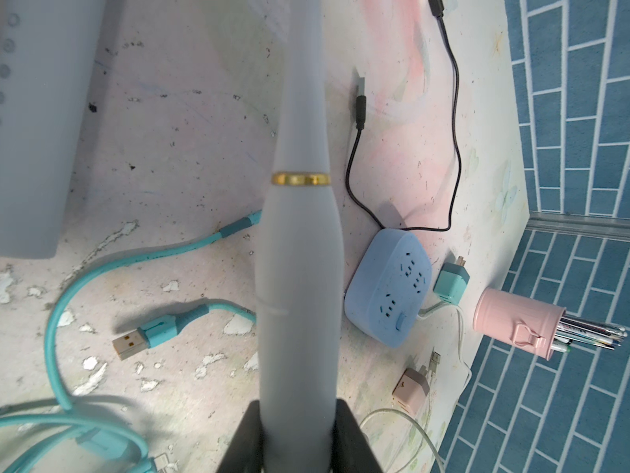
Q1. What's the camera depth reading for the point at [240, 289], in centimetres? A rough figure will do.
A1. 17 centimetres.

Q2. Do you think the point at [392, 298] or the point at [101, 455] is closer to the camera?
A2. The point at [101, 455].

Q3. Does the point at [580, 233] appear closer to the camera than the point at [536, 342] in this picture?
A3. No.

